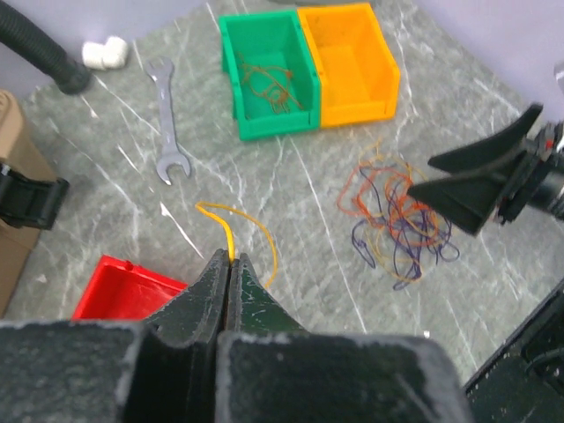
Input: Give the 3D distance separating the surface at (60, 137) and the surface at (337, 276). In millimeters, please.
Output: 444 mm
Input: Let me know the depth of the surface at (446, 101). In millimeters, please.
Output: 659 mm
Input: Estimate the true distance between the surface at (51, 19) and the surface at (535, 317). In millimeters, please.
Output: 789 mm
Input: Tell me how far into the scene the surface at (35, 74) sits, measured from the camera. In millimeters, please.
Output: 533 mm
